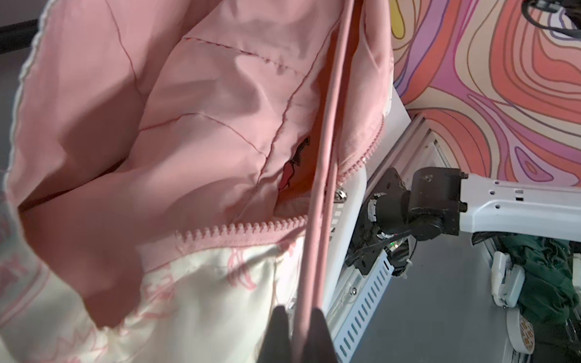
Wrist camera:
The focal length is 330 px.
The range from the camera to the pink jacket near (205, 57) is eighteen centimetres.
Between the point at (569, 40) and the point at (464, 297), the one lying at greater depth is the point at (464, 297).
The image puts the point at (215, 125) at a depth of seventeen centimetres.
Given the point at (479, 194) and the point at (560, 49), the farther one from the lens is the point at (560, 49).
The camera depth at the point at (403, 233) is fifty-two centimetres.
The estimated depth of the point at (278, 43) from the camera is eighteen centimetres.
